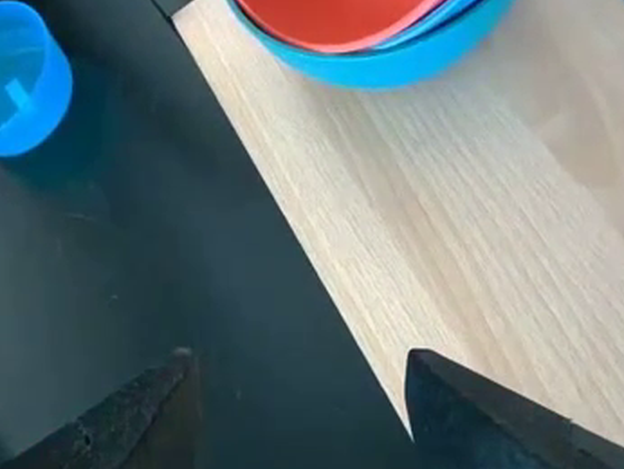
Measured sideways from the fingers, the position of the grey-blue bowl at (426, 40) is six centimetres right.
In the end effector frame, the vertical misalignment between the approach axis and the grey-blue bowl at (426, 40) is six centimetres up.
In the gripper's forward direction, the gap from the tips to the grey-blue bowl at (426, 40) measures seventeen centimetres.
